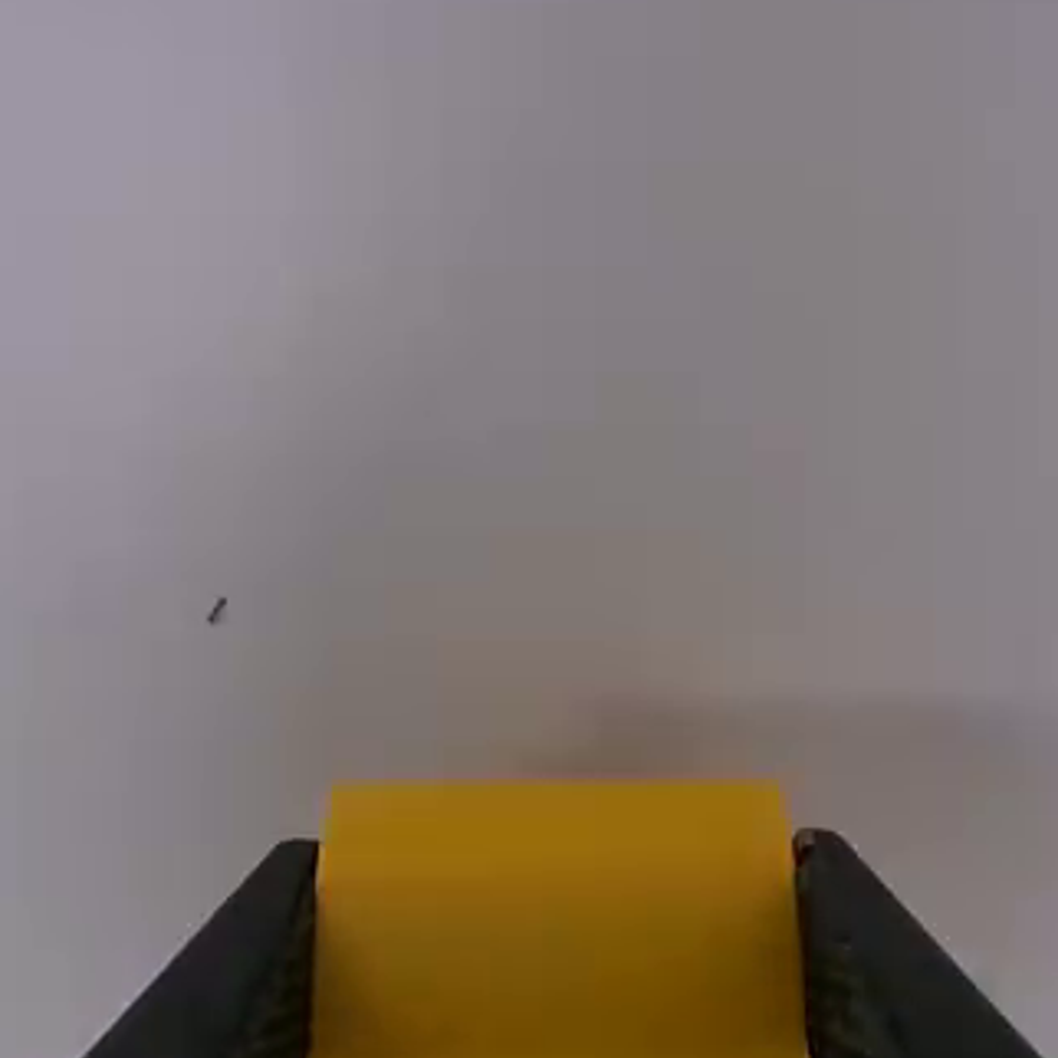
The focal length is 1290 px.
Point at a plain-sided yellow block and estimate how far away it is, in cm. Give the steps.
Location: (560, 997)
Endpoints: (317, 995), (800, 995)
Apparent size = 800 - 317 = 483 px
Real size: about 3.0 cm
Depth = focal length * real size / apparent size = 1290 * 3.0 / 483 = 8.0 cm
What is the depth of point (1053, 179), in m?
0.102
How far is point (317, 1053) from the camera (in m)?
0.079
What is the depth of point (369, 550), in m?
0.111
